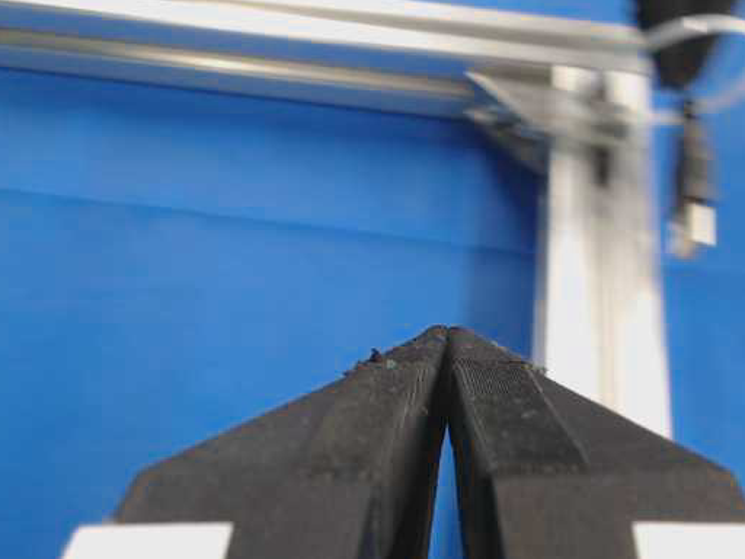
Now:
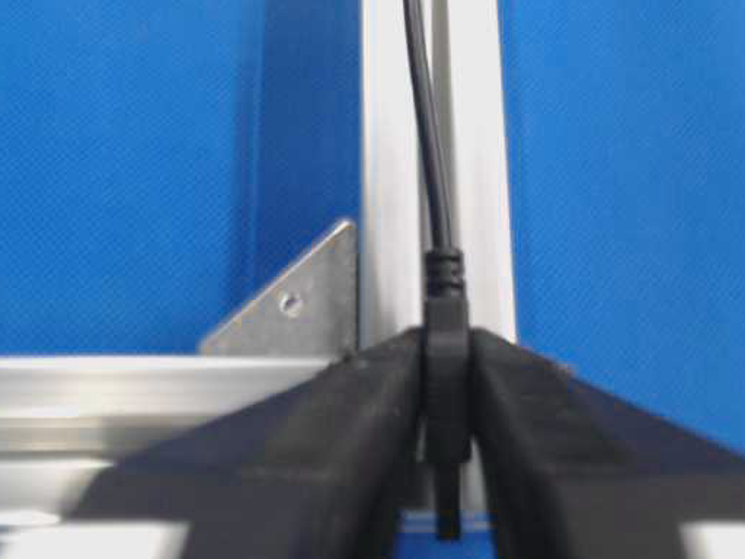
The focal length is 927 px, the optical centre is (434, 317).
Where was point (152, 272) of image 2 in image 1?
out of view
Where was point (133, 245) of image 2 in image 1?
out of view
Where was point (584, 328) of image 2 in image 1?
out of view
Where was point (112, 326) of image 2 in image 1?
out of view
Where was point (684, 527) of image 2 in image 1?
on the gripper
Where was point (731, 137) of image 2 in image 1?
out of view
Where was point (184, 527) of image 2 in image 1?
on the gripper
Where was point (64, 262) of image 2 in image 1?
out of view
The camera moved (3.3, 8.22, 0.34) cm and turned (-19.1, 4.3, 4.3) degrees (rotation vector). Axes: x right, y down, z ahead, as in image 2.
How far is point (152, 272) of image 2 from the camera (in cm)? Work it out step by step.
In image 1: out of view, so can't triangulate
Depth by eye ≈ 19.9 cm
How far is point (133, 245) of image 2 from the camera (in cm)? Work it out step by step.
In image 1: out of view, so can't triangulate
Depth by eye ≈ 20.1 cm
